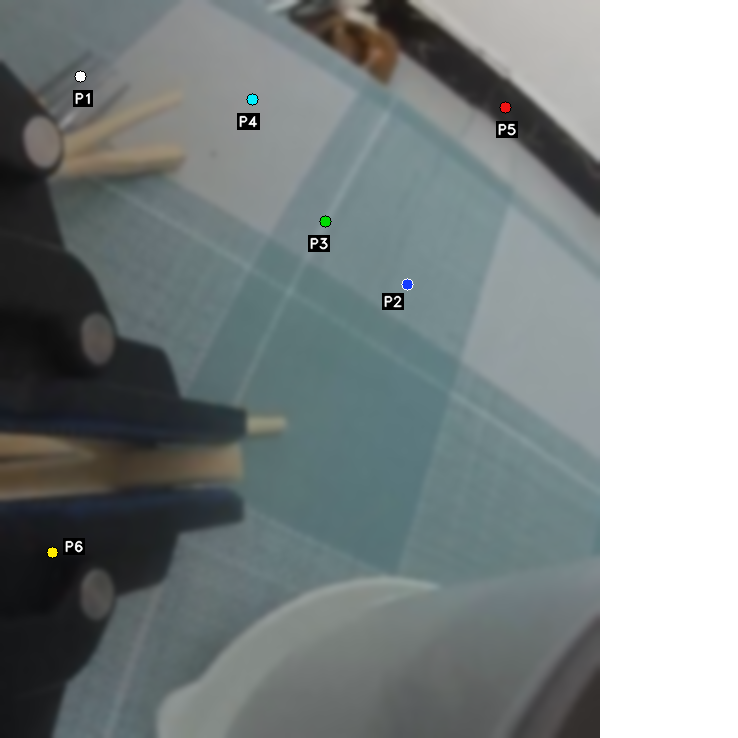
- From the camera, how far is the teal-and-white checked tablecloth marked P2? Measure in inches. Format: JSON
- {"estimate_in": 7.9}
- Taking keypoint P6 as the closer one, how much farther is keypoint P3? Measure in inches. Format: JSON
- {"estimate_in": 4.7}
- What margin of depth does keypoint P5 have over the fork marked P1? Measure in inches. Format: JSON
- {"estimate_in": 30.8}
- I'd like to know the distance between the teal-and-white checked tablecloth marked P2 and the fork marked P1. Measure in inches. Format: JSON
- {"estimate_in": 4.8}
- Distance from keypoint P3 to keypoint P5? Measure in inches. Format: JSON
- {"estimate_in": 35.9}
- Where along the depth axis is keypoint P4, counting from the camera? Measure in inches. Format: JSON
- {"estimate_in": 7.7}
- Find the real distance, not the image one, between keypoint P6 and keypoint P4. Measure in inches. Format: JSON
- {"estimate_in": 6.5}
